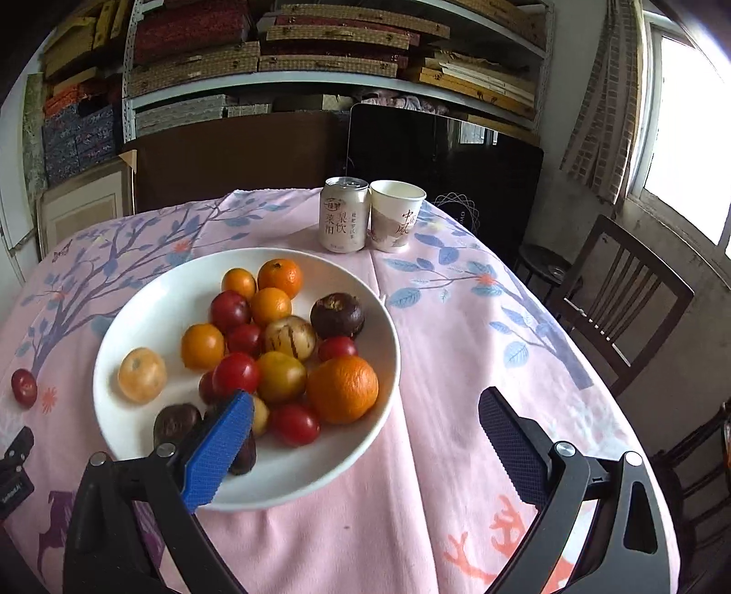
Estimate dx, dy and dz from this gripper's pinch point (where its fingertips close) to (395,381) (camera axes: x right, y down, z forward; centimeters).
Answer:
(1.8, 1.0, 5.4)

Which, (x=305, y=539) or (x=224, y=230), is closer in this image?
(x=305, y=539)

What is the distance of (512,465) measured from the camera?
76 mm

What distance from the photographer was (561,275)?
3.464 ft

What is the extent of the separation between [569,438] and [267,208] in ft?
1.708

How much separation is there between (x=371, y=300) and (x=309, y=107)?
41.09 inches

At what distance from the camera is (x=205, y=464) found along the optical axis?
0.065m

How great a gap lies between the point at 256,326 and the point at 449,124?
1090 mm

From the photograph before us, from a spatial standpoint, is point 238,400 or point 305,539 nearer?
point 238,400

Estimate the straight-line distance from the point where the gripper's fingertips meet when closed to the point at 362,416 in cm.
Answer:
5.3

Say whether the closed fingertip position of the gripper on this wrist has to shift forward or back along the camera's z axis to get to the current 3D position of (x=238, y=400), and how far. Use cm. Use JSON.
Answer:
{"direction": "back", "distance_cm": 3.5}

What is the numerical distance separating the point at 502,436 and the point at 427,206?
493mm

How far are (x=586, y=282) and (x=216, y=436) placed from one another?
4.557ft

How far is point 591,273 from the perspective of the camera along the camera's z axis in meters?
0.954

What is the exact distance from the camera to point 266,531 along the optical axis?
0.126 m

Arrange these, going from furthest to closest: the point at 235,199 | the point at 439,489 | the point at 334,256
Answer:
the point at 235,199, the point at 334,256, the point at 439,489

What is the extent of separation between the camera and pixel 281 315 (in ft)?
0.744

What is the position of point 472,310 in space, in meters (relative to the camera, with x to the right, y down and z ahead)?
(0.112, -0.001, 0.287)

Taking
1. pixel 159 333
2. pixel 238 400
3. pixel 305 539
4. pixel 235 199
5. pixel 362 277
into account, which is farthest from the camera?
pixel 235 199

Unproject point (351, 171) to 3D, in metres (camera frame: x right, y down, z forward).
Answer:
(-0.061, -0.520, 0.951)

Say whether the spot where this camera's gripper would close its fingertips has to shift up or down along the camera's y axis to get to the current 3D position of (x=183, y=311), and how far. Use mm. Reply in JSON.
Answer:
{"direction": "up", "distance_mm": 37}

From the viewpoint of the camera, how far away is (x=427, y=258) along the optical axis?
0.361 m

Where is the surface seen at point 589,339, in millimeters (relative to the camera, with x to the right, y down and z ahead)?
(621, 77, 607)

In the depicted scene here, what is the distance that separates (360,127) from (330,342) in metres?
0.939

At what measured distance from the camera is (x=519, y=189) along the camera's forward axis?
1.129 meters

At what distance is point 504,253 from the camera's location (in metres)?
1.331

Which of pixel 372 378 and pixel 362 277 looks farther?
pixel 362 277
